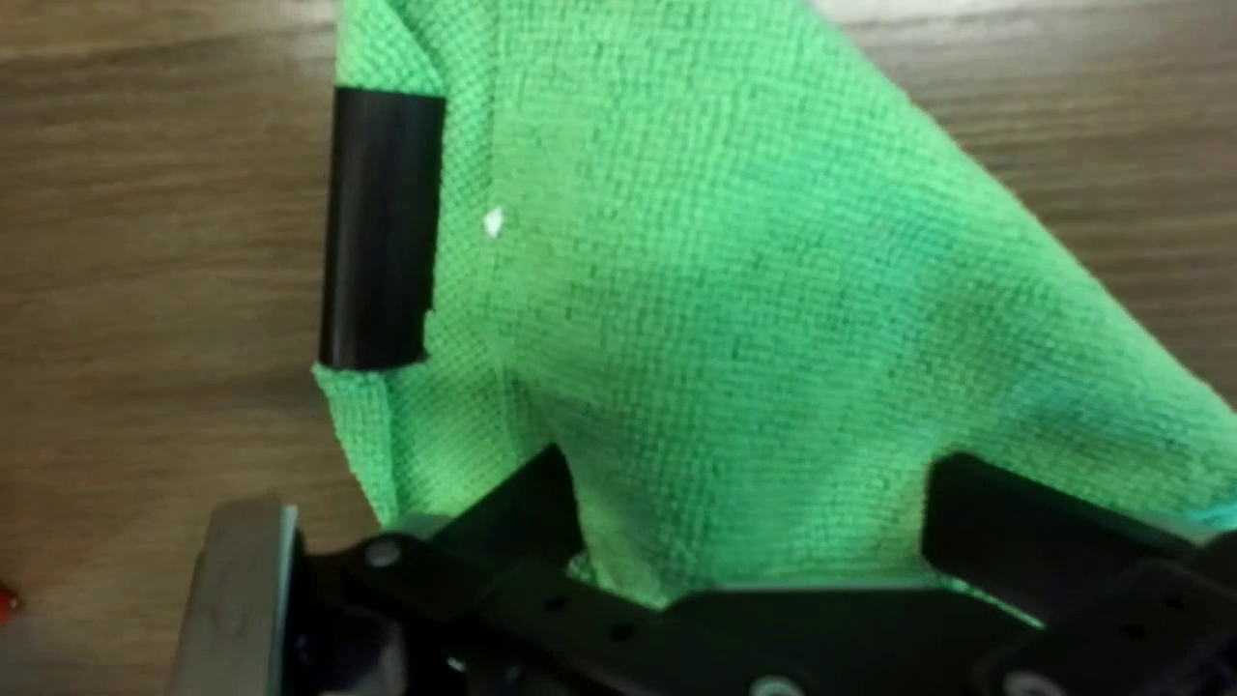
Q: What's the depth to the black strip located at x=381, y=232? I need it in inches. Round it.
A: roughly 5 inches
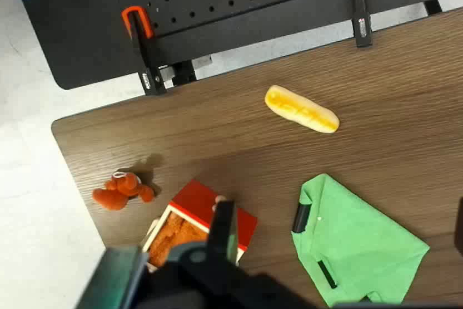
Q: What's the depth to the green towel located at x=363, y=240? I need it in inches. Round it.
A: roughly 22 inches
